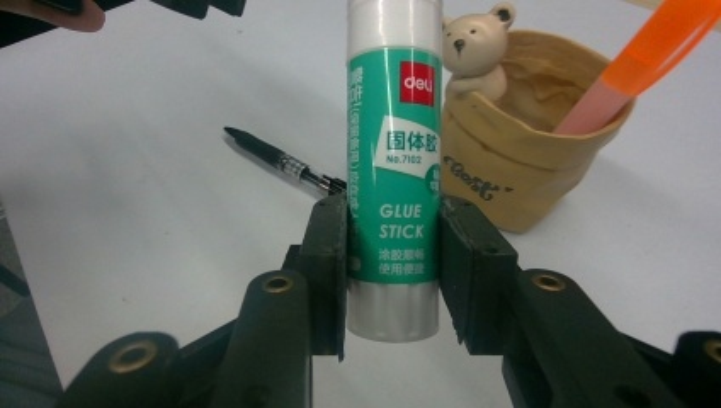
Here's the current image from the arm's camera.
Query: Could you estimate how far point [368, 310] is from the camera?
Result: Around 9 cm
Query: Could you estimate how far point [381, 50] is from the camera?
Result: Around 8 cm
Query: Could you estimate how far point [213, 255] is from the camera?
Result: Around 21 cm
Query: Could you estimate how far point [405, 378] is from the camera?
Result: Around 17 cm
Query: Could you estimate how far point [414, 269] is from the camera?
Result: Around 9 cm
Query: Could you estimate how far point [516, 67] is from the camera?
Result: Around 19 cm
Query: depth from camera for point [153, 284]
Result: Around 20 cm
